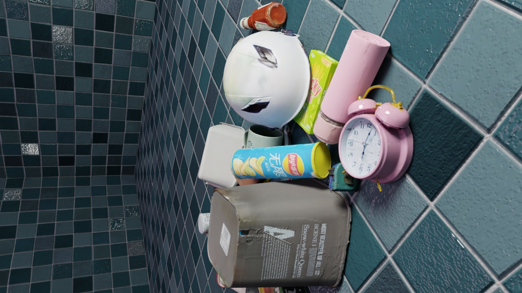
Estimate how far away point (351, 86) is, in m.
0.624
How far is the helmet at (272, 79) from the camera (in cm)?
84.7
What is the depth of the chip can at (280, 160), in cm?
77.8
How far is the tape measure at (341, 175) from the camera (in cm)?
66.1
